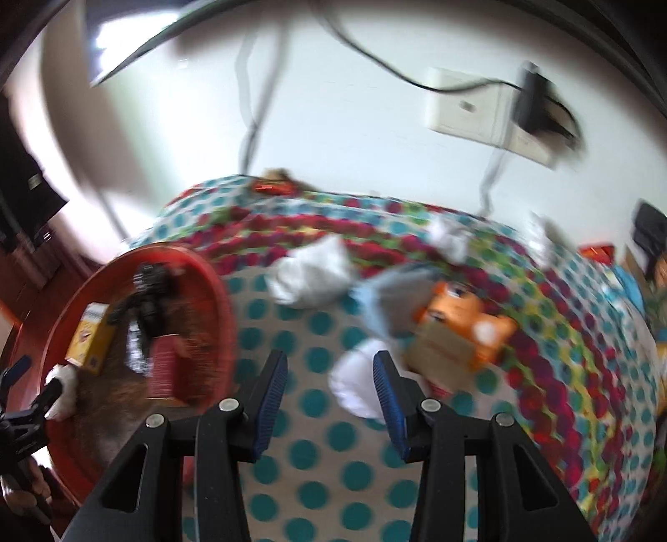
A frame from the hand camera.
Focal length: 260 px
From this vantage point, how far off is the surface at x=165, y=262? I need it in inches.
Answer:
11.1 in.
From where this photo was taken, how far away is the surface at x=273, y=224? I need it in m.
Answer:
I'd estimate 0.335 m.
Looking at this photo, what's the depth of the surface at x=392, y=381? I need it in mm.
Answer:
Close to 89 mm.
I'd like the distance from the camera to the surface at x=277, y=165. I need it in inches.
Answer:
Depth: 14.6 in.
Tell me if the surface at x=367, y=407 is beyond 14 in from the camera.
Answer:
No.
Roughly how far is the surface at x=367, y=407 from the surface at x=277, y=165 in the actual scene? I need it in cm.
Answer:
36.6 cm or so.
